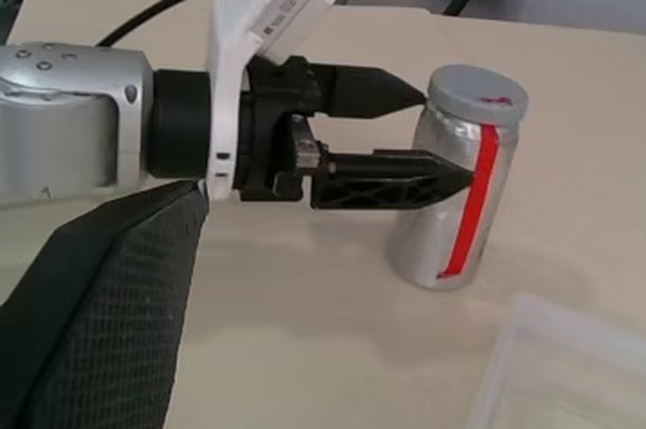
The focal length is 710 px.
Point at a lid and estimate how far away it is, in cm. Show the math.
Pixel: (473, 94)
Edge pixels: (430, 79), (526, 111)
Span in pixels = sqrt((526 - 430)^2 + (111 - 79)^2) = 101 px
Actual span: about 4.8 cm
Distance from the camera = focal length * actual span / span in pixels = 710 * 4.8 / 101 = 33.7 cm
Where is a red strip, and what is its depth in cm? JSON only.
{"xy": [489, 141], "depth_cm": 33.4}
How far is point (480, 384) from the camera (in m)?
0.321
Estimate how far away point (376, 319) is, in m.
0.342
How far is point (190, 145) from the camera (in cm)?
28.3
